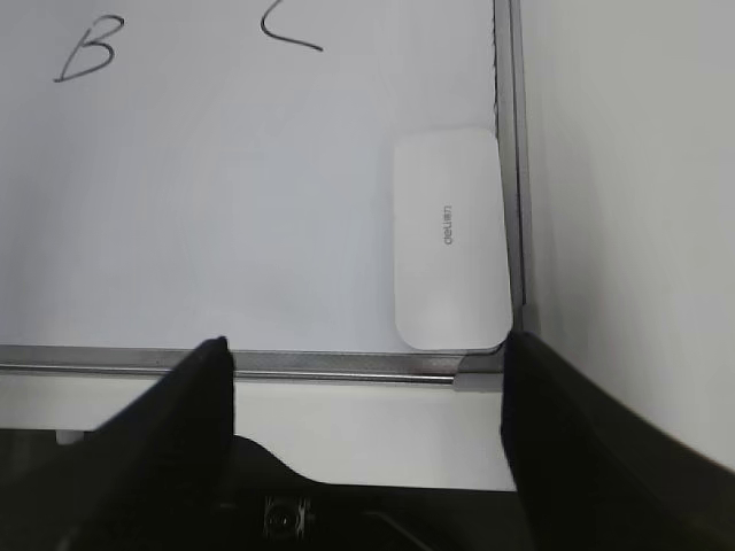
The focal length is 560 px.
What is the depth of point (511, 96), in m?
0.364
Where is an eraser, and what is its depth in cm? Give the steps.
Position in the image: (448, 256)
Endpoints: (393, 243), (506, 237)
Size in pixels = √((506 − 393)² + (243 − 237)²) = 113 px
Physical size ≈ 6.3 cm
Distance = focal length × physical size ÷ size in pixels = 560 × 6.3 ÷ 113 = 31.2 cm
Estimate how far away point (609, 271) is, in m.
0.324
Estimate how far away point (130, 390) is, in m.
0.356
